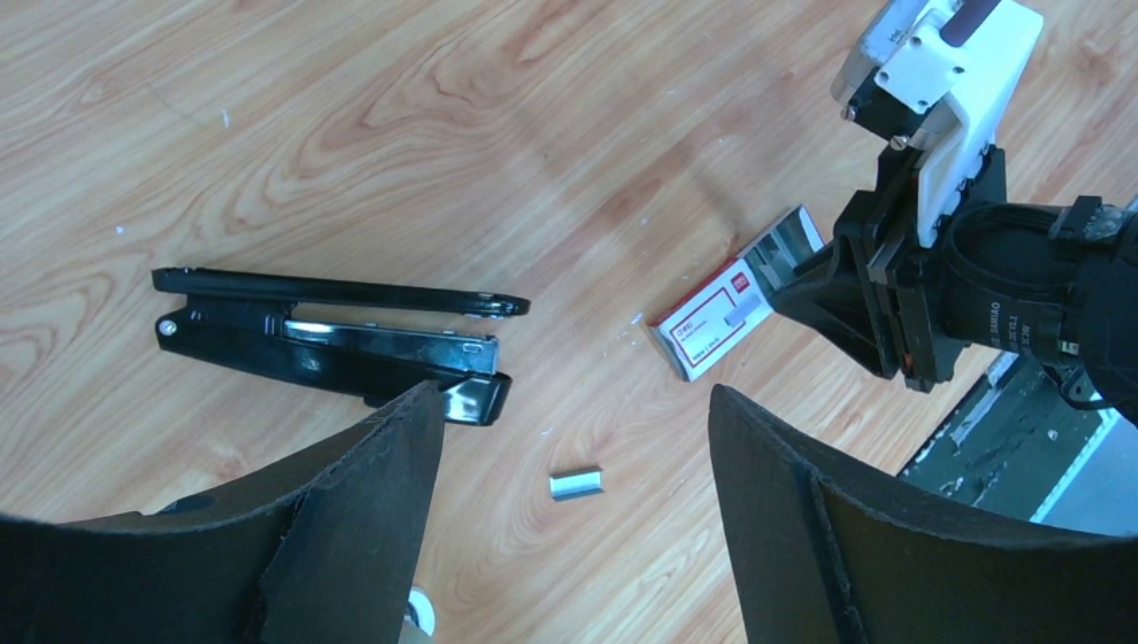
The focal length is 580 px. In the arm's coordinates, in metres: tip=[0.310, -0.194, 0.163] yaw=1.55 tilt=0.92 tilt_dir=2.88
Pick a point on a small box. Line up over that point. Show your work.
Small box: pixel (705, 325)
Where the gripper would land: (490, 360)
Gap right in the image ~ 0.123 m
Gap up in the image ~ 0.019 m
Image right, in the arm's axes = (cos(yaw), sin(yaw)) = (cos(1.55), sin(1.55)) = (0.021, 1.000)
Image up, in the arm's axes = (-sin(yaw), cos(yaw)) = (-1.000, 0.021)
Move = gap right * image right + gap up * image up = 0.123 * (0.021, 1.000) + 0.019 * (-1.000, 0.021) = (-0.016, 0.123) m
New position = tip + move = (0.310, -0.194) + (-0.016, 0.123) = (0.294, -0.071) m
Length of the move = sqrt((-0.016)**2 + 0.123**2) = 0.124 m
Already lined up (within 0.02 m)? 0.124 >= 0.02, so no
